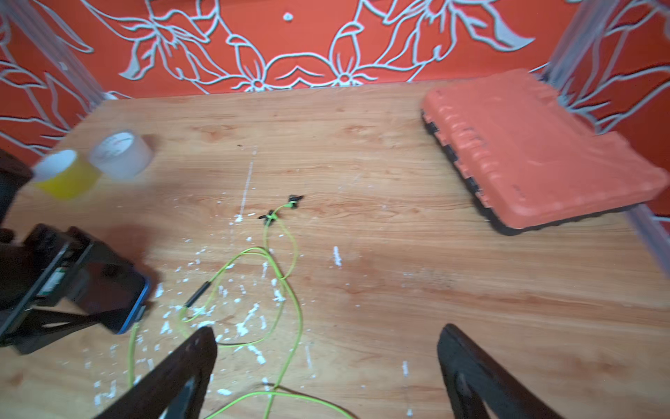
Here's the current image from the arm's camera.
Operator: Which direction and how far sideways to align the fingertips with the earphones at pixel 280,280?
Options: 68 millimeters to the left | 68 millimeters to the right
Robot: 68 millimeters to the left
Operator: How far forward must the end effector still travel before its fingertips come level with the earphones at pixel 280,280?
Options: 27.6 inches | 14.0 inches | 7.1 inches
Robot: 7.1 inches
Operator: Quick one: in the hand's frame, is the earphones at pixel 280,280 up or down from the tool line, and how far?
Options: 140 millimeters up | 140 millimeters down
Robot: 140 millimeters down
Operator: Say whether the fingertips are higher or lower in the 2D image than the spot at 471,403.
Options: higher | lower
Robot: higher
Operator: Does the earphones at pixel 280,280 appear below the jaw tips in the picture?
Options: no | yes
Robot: no
